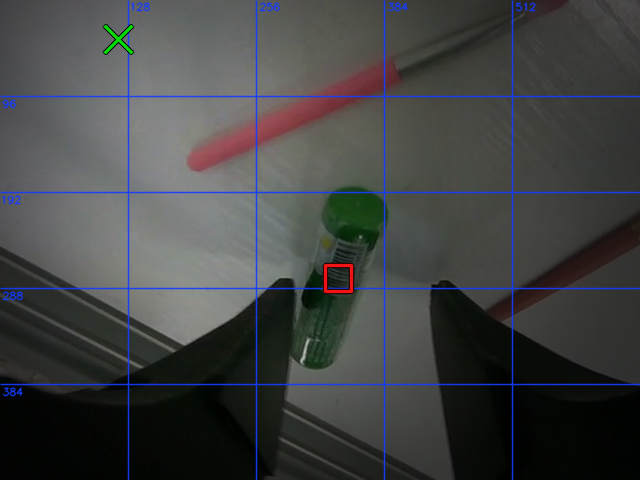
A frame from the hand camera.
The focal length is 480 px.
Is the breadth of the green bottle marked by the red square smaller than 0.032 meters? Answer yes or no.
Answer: Yes.
